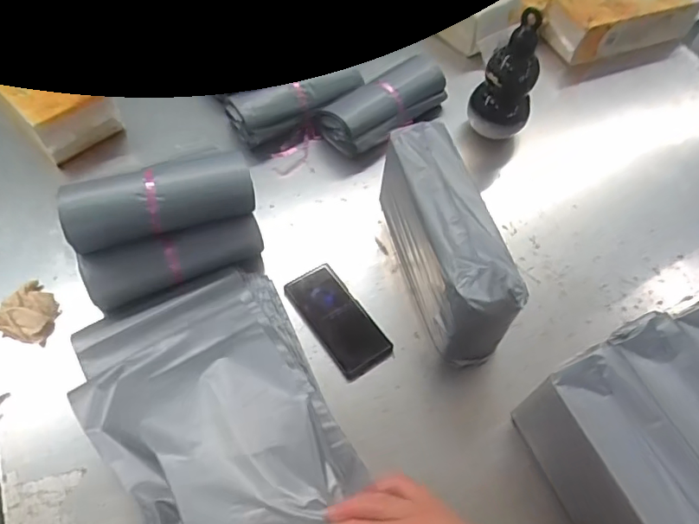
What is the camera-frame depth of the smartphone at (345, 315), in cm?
72.8
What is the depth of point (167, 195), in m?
0.669
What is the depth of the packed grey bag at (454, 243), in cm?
72.9
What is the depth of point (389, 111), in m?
0.908
